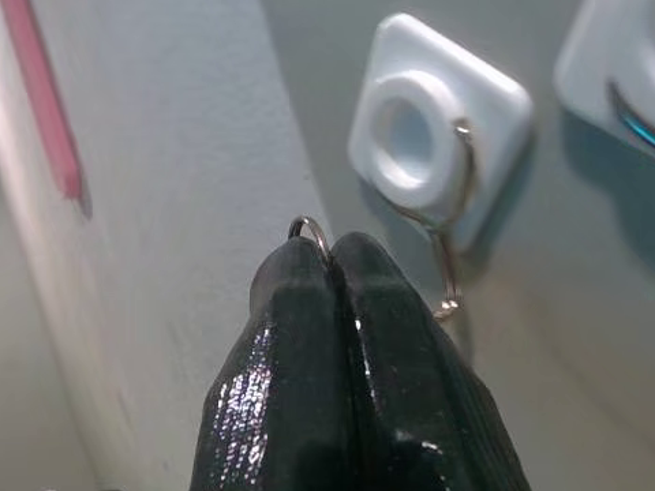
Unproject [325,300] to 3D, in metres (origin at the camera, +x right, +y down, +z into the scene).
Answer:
(0.000, 0.007, 0.073)

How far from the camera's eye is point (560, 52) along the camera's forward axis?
8.8 centimetres

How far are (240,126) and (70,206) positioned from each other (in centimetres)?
48.4

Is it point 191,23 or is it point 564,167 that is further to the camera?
point 191,23

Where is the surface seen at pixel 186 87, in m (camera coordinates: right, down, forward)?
(-0.061, -0.068, 0.232)

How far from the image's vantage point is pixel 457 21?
0.102 meters

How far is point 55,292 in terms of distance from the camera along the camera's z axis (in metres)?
0.815

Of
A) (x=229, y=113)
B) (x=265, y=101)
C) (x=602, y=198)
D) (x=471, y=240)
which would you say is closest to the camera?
(x=602, y=198)

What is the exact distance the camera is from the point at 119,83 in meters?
0.324

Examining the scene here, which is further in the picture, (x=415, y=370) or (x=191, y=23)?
(x=191, y=23)

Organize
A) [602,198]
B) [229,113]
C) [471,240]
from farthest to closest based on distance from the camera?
1. [229,113]
2. [471,240]
3. [602,198]

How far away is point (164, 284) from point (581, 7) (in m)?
0.317

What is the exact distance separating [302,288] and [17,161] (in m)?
0.881

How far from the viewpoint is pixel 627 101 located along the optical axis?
0.078m

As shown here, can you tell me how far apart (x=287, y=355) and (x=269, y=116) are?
0.125 m

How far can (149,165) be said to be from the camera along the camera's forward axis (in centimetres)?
31.7

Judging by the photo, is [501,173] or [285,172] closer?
[501,173]

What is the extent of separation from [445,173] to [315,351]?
0.053m

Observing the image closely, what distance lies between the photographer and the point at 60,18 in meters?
0.428

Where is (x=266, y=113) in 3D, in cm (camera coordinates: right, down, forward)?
(-2.0, -4.3, 17.7)

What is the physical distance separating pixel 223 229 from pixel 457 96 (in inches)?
6.03

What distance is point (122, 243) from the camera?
436 mm

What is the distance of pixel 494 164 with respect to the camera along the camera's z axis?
102 millimetres
